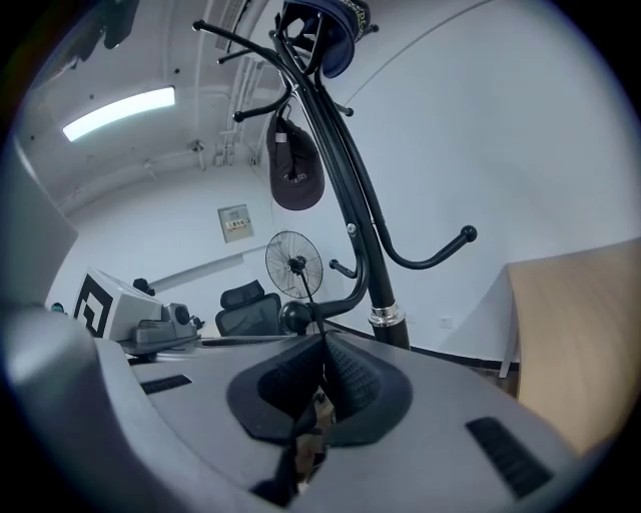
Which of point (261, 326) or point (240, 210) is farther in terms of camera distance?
point (240, 210)

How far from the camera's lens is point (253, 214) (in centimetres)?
232.5

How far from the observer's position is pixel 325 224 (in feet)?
5.301

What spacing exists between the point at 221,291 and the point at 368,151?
8.197 feet

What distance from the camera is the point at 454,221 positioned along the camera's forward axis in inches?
26.40

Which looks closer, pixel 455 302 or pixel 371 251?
pixel 371 251

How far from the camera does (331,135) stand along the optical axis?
0.567 ft

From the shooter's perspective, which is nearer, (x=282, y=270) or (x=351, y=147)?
(x=351, y=147)

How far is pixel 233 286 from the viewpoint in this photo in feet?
6.992

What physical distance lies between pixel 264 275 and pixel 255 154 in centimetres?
210.6

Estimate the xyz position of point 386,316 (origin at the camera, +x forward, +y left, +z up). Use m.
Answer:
(0.191, -0.087, -0.080)

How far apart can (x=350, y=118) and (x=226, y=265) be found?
7.802 ft

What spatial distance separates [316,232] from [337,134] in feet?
5.286

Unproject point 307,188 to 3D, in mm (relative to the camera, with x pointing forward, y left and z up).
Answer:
(378, 37, 182)

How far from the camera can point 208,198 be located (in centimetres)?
195.9

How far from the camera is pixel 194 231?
1838 mm

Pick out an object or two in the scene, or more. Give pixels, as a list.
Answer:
- umbrella (310, 436)

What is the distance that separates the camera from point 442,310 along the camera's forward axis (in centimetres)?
86.5
